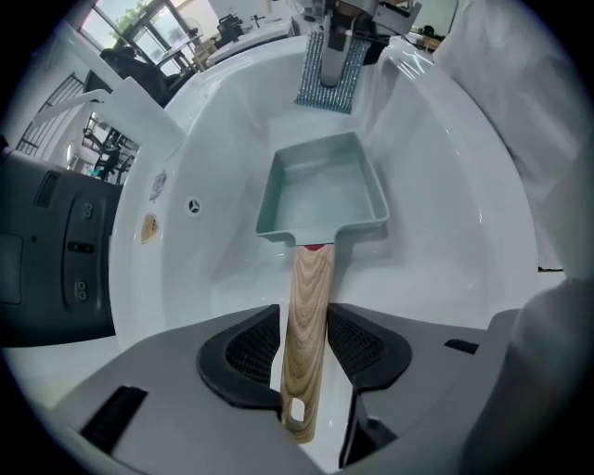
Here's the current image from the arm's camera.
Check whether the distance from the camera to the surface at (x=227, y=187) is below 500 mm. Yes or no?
yes
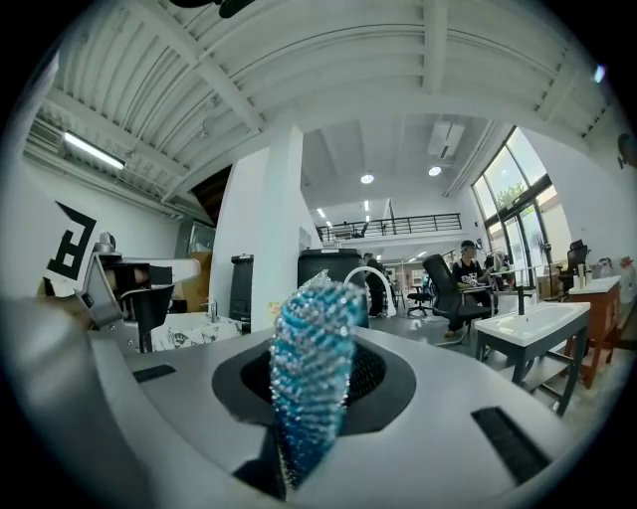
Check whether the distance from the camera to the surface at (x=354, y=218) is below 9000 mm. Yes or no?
yes
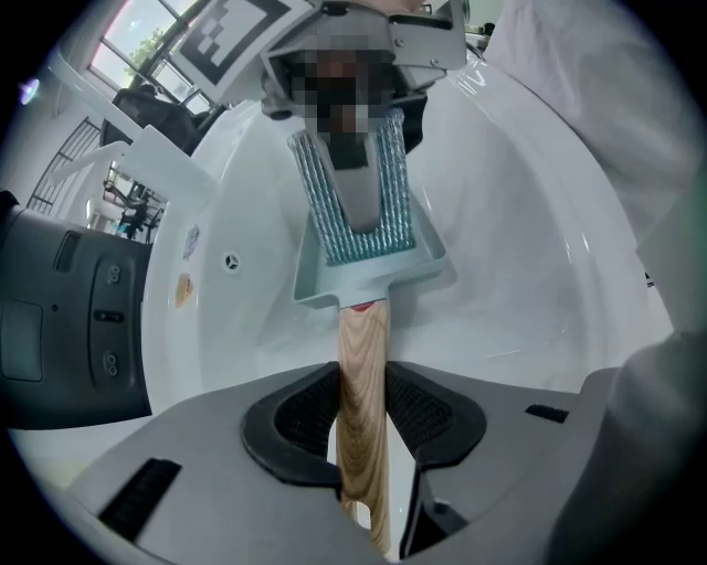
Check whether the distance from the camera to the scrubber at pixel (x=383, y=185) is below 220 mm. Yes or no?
yes
